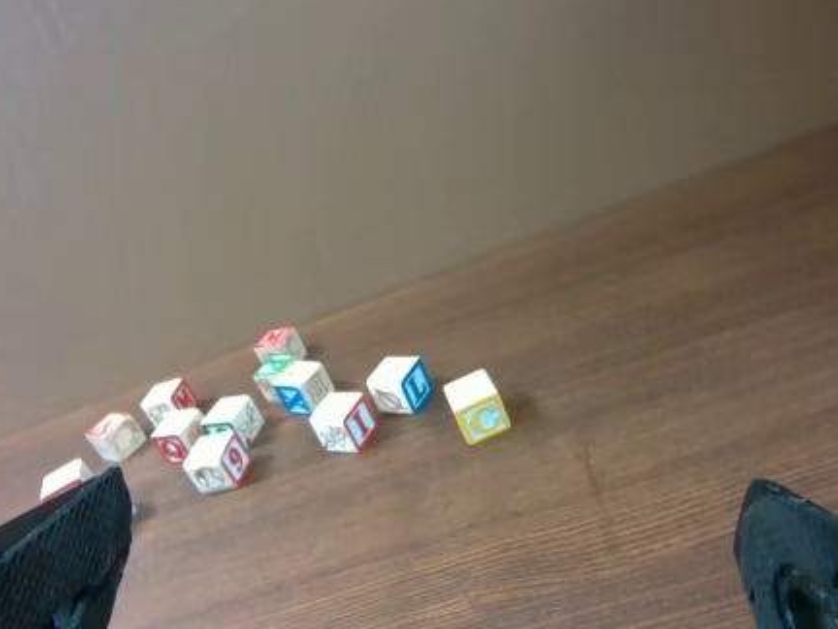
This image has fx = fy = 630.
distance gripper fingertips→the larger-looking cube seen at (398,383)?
34.1 centimetres
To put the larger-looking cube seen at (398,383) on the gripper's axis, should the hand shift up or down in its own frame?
down
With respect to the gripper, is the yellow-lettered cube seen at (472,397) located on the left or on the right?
right
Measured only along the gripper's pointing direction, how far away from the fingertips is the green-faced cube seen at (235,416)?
31.6 centimetres
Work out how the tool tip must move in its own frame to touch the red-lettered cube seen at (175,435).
left by 20.2 centimetres, down by 24.0 centimetres, forward by 31.6 centimetres
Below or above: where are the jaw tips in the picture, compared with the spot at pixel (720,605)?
above
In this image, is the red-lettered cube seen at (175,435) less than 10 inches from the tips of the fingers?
no
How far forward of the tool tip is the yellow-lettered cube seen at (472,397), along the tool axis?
24.9 centimetres
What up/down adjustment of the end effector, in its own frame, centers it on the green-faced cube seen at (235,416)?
down by 22.1 centimetres
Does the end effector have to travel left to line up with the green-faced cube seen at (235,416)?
yes
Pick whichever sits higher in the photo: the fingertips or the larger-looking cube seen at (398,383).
the larger-looking cube seen at (398,383)
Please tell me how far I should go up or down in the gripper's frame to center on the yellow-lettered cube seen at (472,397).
down by 15.5 centimetres
